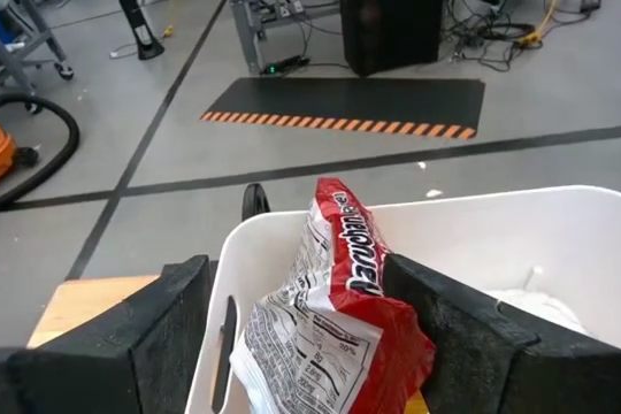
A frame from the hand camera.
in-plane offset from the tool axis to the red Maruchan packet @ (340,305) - 0.9 centimeters right and 0.2 centimeters down
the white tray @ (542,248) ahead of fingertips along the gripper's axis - 7.2 centimeters
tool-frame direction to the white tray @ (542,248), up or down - down
